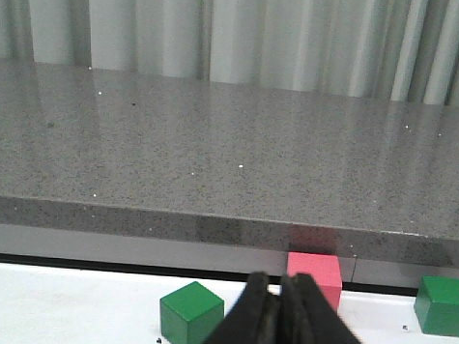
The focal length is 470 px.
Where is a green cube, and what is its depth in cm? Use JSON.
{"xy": [444, 303], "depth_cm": 53.1}
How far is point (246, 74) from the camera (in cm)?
112.9
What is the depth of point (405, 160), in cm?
77.8
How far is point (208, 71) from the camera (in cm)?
115.1
